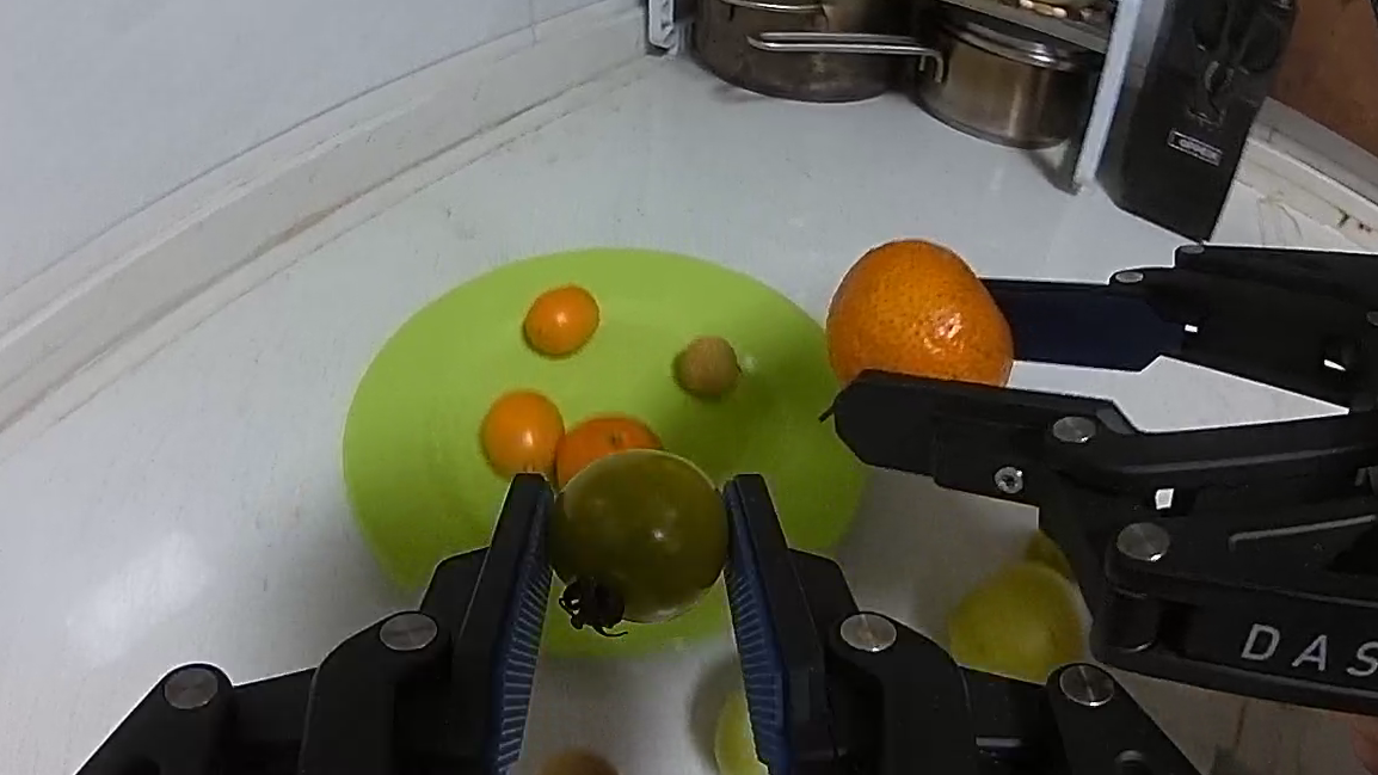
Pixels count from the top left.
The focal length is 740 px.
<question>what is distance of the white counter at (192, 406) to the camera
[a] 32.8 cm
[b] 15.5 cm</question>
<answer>a</answer>
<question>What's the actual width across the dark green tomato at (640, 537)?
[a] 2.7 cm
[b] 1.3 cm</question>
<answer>a</answer>
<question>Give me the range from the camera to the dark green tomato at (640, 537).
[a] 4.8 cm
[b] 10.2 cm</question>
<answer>b</answer>
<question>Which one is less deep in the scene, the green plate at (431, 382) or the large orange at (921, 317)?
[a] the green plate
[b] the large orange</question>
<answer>b</answer>
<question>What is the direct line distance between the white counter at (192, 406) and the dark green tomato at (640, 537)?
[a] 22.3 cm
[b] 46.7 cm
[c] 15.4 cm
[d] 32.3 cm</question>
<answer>d</answer>
